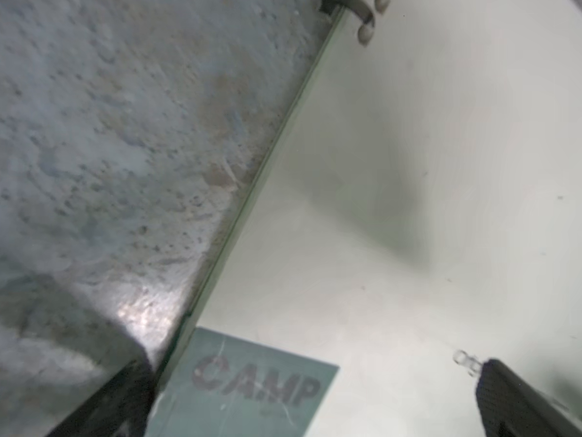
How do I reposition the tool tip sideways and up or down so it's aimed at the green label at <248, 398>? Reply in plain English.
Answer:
Lining up the fingers on the green label at <248, 398> means moving them 2.2 centimeters left and 2.1 centimeters down.
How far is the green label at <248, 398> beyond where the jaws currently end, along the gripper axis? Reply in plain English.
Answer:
The along-axis distance from the fingertips to the green label at <248, 398> works out to 0.5 centimeters.
